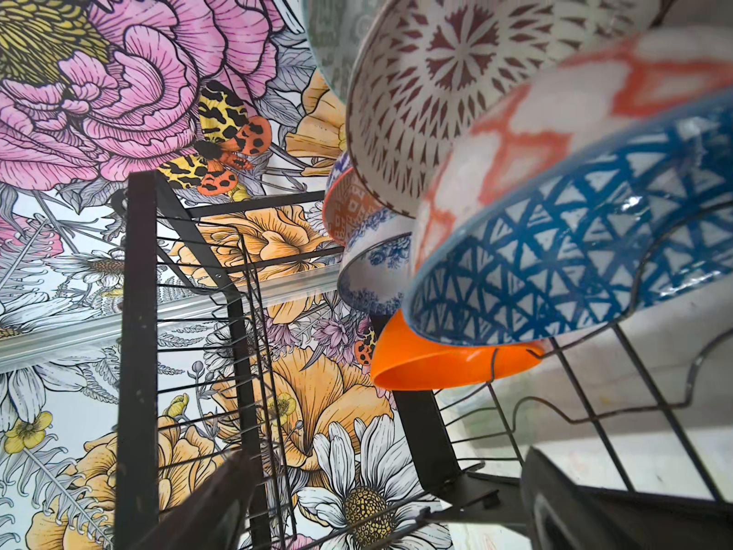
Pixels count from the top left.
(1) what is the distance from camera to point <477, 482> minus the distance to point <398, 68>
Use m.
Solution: 0.120 metres behind.
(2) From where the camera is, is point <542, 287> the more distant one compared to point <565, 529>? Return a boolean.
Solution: true
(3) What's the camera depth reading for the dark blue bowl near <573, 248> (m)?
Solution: The dark blue bowl near <573, 248> sits about 0.135 metres away.
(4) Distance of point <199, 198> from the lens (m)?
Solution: It's 0.422 metres away.
